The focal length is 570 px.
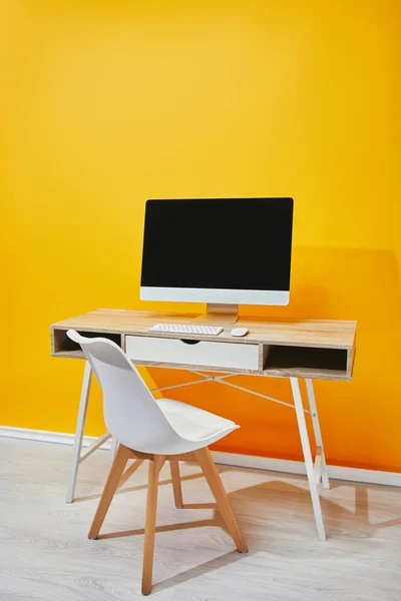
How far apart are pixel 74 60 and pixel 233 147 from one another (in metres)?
0.84

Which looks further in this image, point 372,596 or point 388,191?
point 388,191

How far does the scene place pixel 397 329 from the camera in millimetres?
2318

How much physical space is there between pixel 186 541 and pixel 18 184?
1.79 metres

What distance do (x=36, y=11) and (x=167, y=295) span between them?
1464 mm

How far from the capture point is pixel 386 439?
2402mm

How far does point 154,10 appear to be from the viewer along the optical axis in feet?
8.00

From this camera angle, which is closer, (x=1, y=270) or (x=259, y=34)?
(x=259, y=34)

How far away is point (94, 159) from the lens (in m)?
2.61

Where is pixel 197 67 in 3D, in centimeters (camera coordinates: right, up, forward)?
(-1, 99, 242)

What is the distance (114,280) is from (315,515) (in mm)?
1331

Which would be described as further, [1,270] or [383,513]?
[1,270]

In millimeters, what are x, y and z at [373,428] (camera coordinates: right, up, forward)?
(728, -538, 2410)

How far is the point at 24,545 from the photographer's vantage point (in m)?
1.96

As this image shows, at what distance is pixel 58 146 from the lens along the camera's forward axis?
2658mm

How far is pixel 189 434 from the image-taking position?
1829 millimetres

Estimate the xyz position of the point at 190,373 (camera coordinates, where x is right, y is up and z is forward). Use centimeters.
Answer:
(-4, -33, 261)

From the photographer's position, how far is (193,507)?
222cm

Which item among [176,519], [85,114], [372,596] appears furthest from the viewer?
[85,114]

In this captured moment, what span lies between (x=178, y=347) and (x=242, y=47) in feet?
4.19

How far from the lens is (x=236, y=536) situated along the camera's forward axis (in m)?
1.89

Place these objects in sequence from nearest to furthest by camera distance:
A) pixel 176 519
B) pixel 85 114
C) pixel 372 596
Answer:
pixel 372 596, pixel 176 519, pixel 85 114

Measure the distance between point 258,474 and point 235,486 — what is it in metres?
0.16
